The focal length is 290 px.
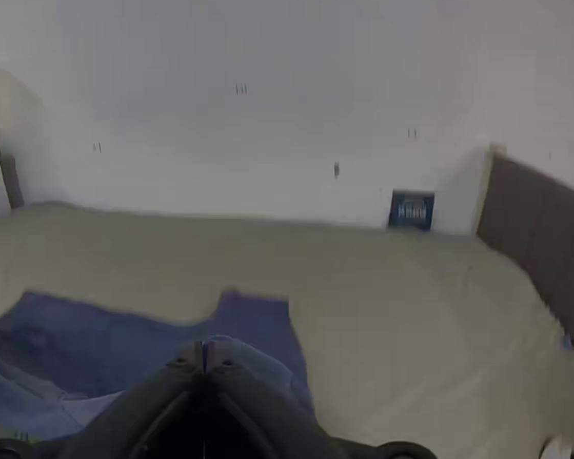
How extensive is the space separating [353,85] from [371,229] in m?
0.497

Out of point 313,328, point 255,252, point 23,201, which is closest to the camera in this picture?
point 313,328

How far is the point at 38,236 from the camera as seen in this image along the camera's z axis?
763mm

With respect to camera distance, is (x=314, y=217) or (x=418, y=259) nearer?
(x=418, y=259)

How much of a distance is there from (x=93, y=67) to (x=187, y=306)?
1045 millimetres

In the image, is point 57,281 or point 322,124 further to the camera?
point 322,124

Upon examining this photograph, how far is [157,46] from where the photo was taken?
857mm

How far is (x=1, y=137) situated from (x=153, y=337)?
60.50 inches

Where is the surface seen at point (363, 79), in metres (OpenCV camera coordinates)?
(0.287, -0.501, 0.911)

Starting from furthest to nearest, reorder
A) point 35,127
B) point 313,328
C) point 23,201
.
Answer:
1. point 23,201
2. point 35,127
3. point 313,328

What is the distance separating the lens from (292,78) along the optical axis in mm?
917

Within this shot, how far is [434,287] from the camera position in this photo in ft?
2.237

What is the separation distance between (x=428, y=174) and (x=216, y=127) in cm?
80.5

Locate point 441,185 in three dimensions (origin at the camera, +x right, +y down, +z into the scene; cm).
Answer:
(60.7, -15.7, 104.8)

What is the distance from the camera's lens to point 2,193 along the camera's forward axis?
952 millimetres

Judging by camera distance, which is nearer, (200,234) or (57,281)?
(57,281)

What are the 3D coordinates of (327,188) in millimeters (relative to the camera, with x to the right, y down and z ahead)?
(150, -148, 1070)

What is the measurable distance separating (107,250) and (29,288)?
26.8 centimetres

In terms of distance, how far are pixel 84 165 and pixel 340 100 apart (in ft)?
3.616

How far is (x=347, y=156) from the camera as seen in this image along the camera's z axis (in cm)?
102.1

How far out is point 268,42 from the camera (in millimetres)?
864

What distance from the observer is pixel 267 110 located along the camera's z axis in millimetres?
961

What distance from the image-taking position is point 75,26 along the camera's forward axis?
30.96 inches
